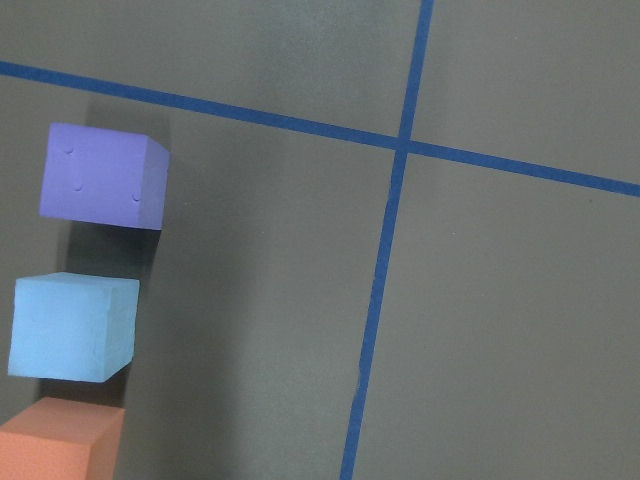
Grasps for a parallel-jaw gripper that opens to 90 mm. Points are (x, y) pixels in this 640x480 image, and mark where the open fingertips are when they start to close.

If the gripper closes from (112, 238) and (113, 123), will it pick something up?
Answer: Yes

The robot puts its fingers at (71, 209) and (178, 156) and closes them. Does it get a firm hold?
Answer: No

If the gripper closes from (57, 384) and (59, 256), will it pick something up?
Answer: Yes

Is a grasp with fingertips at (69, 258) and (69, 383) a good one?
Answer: Yes

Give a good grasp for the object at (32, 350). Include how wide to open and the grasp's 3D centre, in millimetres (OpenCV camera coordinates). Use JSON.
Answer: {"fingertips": [[71, 261], [102, 383]], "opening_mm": 88, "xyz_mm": [-162, 59, 321]}

